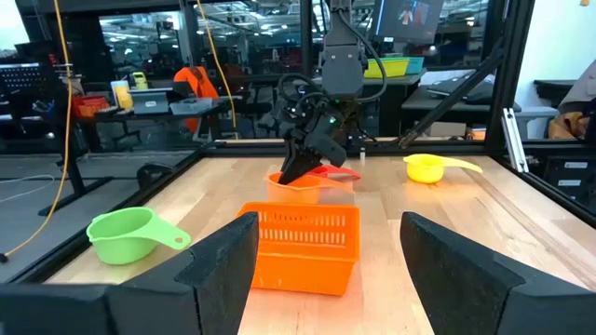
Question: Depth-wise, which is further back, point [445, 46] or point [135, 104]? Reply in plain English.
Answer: That's point [445, 46].

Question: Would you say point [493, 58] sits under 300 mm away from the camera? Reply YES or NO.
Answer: NO

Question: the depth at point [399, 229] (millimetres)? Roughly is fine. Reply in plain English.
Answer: Close to 439 mm.

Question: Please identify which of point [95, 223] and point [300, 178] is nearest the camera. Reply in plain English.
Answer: Point [95, 223] is closer.

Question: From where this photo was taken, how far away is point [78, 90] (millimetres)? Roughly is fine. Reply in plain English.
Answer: It's roughly 2117 mm from the lens.

